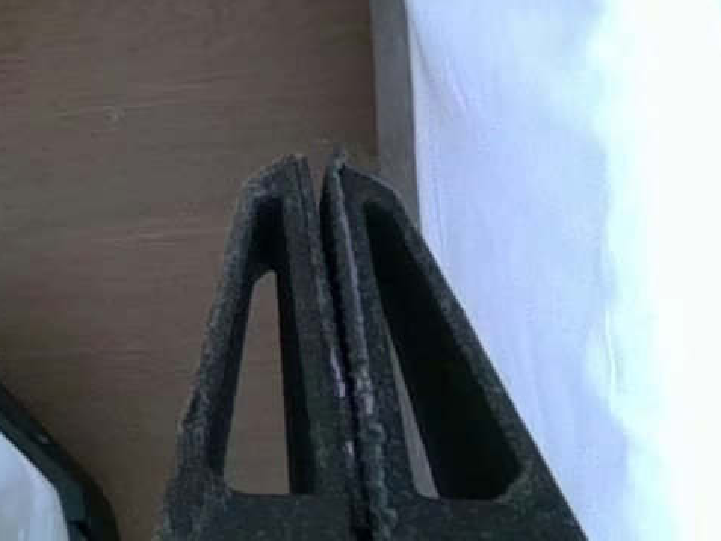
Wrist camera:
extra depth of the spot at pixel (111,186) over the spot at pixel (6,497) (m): 0.296
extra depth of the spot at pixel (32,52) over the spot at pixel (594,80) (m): 0.679
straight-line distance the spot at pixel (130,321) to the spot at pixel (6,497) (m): 0.296
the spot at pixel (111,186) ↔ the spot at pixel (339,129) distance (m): 0.230
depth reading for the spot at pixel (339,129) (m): 0.950
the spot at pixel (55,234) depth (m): 0.928
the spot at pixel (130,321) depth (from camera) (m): 0.917
